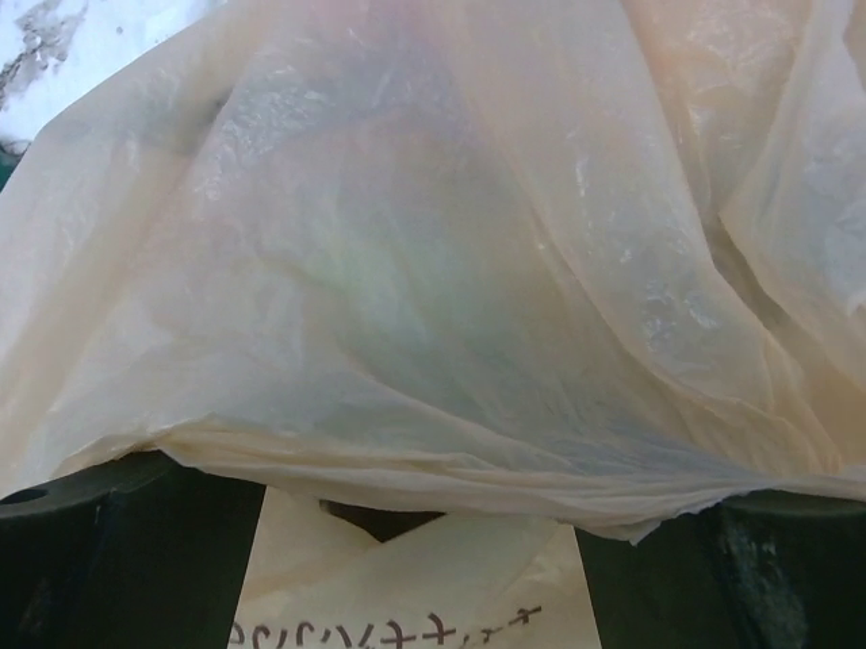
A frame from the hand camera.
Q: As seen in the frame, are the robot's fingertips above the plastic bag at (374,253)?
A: No.
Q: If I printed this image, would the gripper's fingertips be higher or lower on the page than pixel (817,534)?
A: Higher.
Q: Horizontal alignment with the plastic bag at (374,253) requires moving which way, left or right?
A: Left.
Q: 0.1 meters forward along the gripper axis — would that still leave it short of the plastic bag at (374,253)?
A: No.
